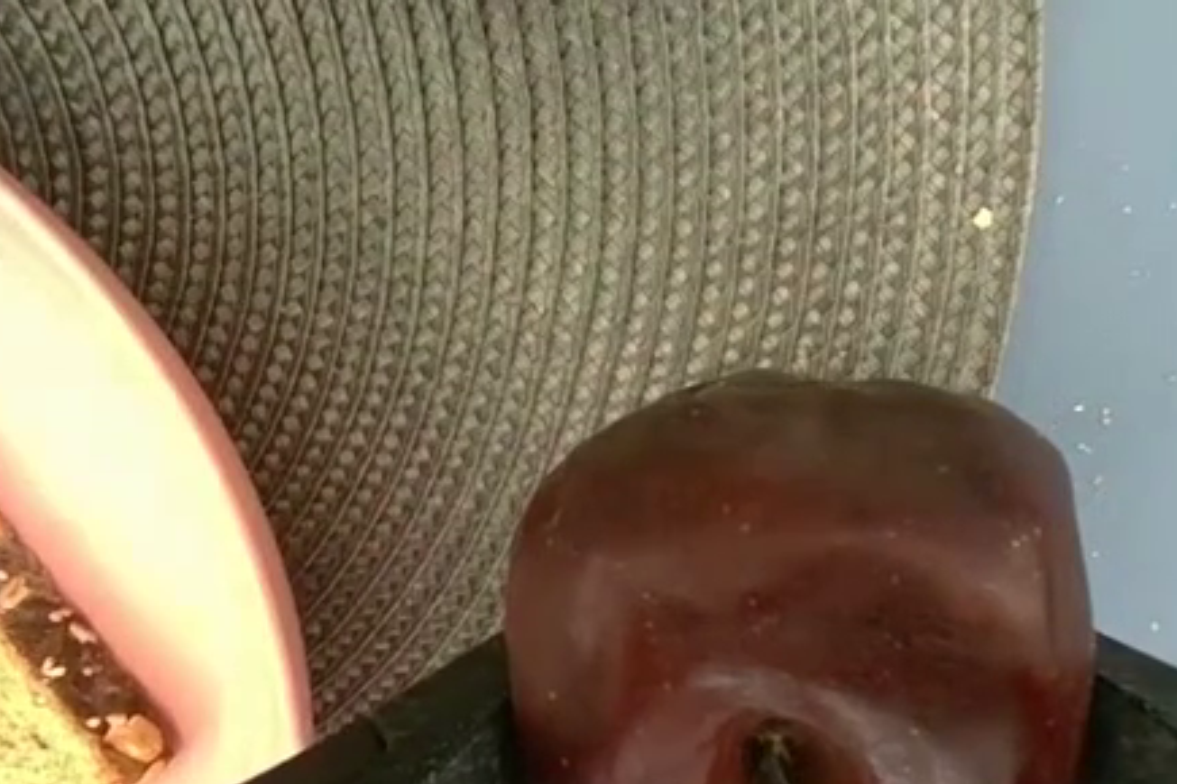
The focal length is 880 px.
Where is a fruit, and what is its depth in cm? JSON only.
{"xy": [799, 620], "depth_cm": 6.8}
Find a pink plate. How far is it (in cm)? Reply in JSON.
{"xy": [41, 374], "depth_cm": 13.1}
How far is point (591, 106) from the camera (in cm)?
12.7
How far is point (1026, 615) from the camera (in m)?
0.069
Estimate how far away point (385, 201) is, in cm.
13.1
